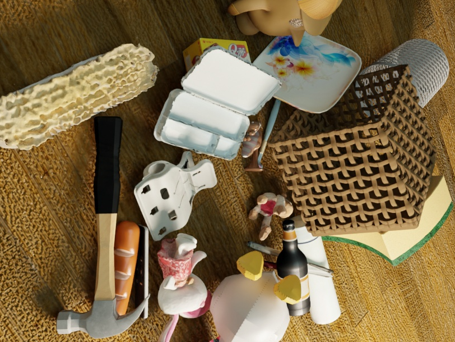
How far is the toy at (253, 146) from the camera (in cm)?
99.0
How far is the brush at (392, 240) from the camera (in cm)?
106.6
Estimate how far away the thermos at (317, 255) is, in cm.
108.1
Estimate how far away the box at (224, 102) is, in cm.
88.0
